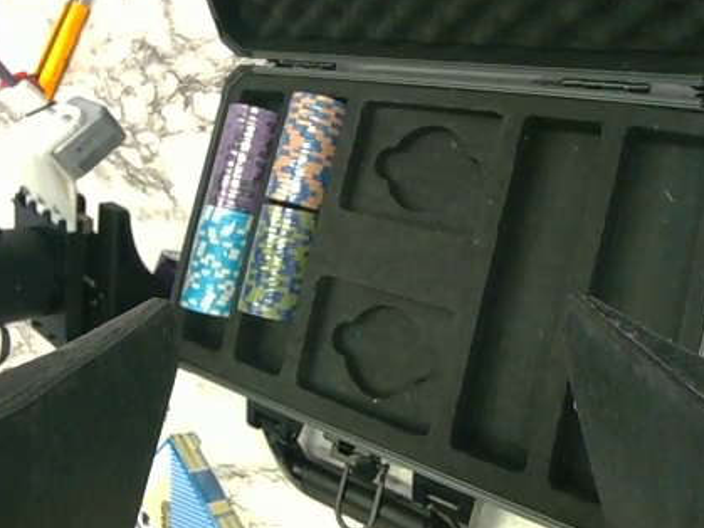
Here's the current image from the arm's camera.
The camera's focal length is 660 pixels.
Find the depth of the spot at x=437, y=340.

roughly 35.7 cm

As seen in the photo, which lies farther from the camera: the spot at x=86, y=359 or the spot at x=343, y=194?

the spot at x=343, y=194

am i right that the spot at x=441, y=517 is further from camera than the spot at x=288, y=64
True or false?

false

